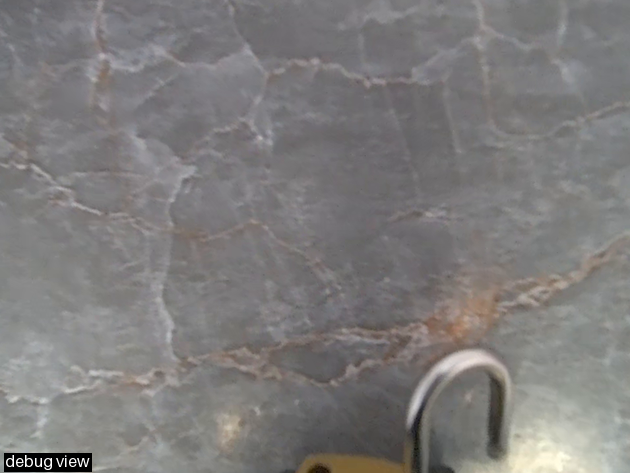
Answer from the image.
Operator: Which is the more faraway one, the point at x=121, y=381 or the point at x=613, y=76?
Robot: point at x=121, y=381
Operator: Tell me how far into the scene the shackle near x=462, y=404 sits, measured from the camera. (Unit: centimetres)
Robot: 9.1
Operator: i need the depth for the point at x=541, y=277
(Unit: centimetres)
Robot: 8.4
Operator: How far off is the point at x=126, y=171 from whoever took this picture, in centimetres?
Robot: 9.5
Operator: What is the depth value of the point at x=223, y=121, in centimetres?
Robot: 9.0
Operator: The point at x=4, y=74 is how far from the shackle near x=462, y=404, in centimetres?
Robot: 11.3
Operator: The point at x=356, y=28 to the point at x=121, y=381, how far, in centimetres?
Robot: 8.6
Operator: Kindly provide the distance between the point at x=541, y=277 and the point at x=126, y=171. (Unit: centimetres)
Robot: 8.6
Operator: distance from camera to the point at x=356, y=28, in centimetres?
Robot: 8.3
